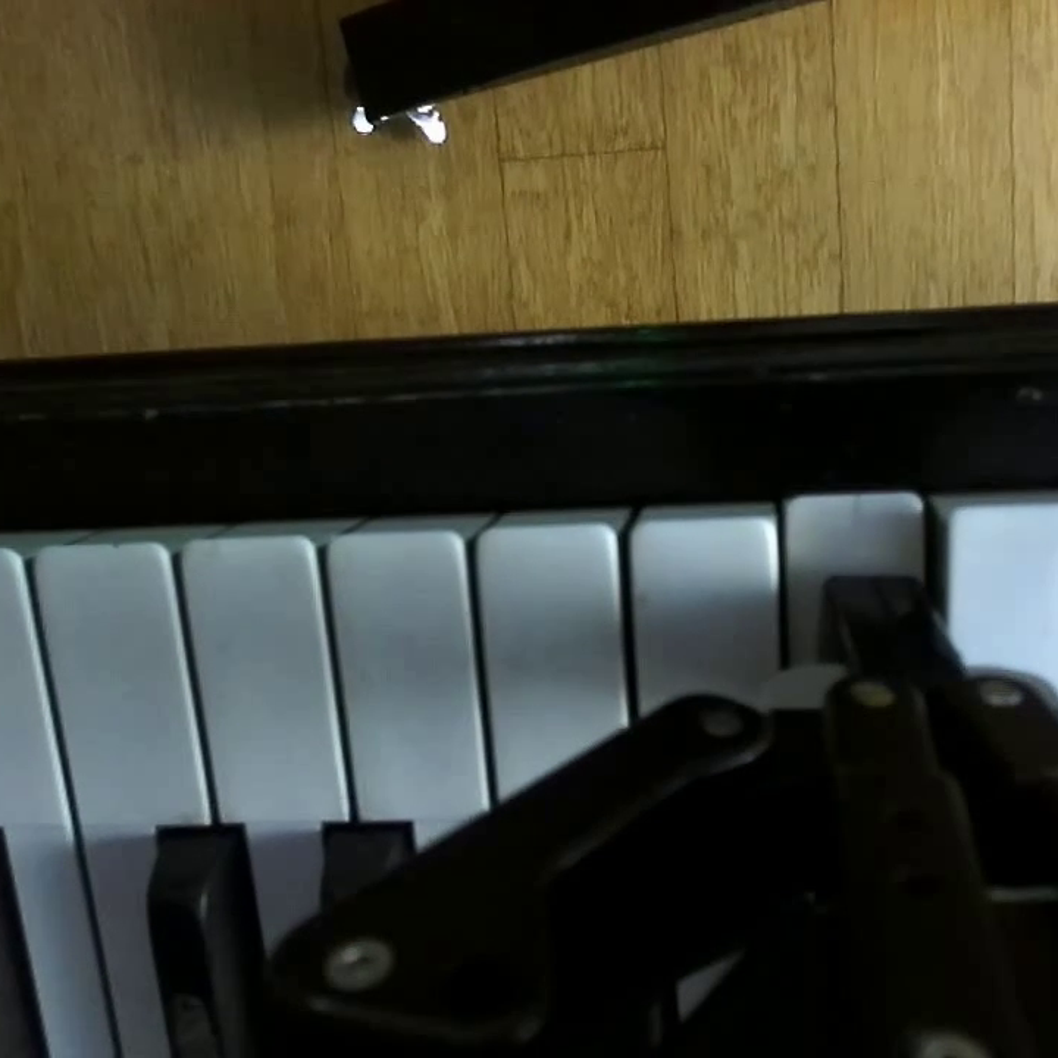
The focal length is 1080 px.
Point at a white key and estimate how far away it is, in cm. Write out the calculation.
Location: (548, 553)
Edge pixels: (483, 656), (622, 651)
Size in the image = sqrt((622 - 483)**2 + (656 - 651)**2) = 139 px
Real size ~ 2.2 cm
Depth = focal length * real size / size in the image = 1080 * 2.2 / 139 = 17.1 cm
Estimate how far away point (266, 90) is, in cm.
88.6
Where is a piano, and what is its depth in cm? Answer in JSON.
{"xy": [241, 597], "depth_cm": 16.9}
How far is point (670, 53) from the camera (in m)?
0.856
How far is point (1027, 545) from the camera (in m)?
0.159
